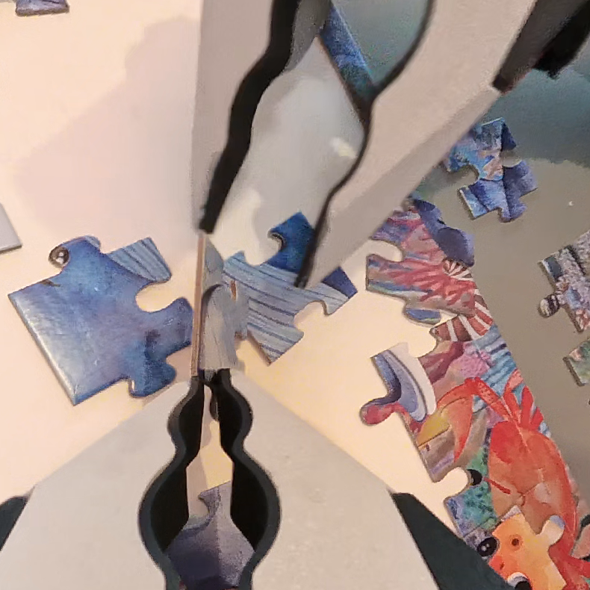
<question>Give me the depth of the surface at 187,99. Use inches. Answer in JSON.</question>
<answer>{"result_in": 8.5}</answer>
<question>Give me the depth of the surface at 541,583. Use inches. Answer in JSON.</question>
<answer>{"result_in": 8.2}</answer>
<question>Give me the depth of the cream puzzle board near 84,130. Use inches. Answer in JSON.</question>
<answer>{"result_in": 7.5}</answer>
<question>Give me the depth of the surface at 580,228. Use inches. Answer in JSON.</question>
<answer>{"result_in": 11.8}</answer>
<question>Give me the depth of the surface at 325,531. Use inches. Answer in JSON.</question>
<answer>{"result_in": 3.3}</answer>
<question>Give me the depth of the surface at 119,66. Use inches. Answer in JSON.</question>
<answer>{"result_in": 8.2}</answer>
